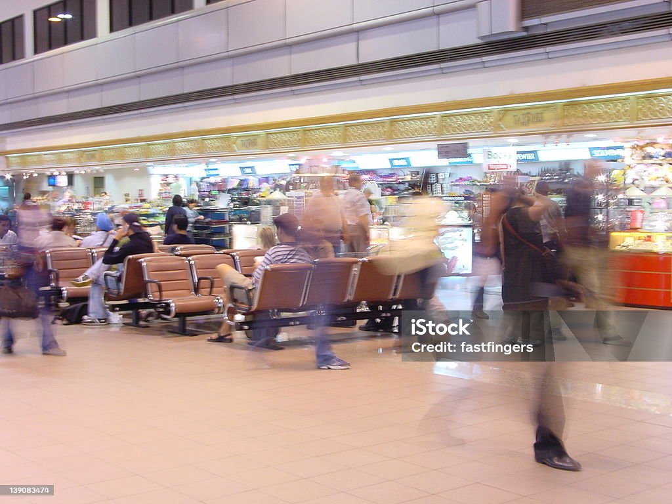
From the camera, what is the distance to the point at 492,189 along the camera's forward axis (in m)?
12.3

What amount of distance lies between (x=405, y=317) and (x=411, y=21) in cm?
597

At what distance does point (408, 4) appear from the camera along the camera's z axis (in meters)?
13.1

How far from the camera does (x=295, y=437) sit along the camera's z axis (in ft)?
17.0

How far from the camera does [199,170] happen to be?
19.5m

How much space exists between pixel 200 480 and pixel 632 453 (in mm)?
2660

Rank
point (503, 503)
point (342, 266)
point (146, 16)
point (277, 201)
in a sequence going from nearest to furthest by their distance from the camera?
point (503, 503)
point (342, 266)
point (277, 201)
point (146, 16)

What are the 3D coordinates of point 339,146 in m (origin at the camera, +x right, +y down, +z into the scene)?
(0.07, -1.96, 14.48)

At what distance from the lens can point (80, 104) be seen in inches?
824

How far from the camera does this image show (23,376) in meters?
7.17

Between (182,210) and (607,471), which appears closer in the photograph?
(607,471)

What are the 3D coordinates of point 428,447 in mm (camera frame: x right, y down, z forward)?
(587, 1248, 4957)

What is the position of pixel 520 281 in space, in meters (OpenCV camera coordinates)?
(1.15, 0.19, 4.83)

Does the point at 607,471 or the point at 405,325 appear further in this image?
the point at 405,325

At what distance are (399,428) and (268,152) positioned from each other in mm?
11164

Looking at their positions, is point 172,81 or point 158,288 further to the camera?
point 172,81

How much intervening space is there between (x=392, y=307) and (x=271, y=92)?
22.9 ft

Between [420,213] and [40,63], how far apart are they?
738 inches

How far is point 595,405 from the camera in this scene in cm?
608

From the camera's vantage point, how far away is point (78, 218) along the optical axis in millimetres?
20391

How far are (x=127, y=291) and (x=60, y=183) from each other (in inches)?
606

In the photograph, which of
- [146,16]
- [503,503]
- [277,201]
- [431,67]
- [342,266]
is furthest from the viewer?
[146,16]

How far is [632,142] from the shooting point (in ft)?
39.3
